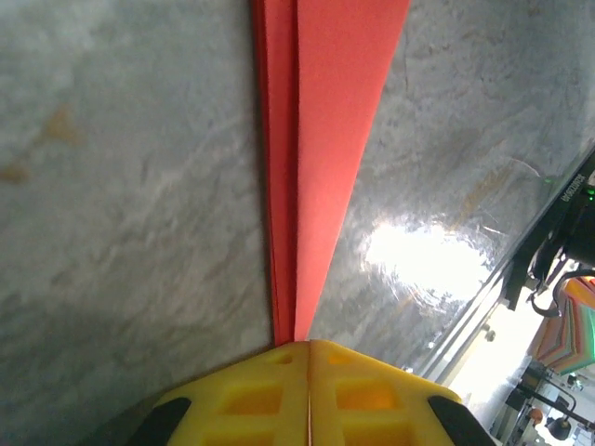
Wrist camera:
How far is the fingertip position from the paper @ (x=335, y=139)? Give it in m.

0.055 m

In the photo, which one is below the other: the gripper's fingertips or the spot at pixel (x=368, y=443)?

the spot at pixel (x=368, y=443)

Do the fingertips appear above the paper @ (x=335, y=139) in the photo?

no

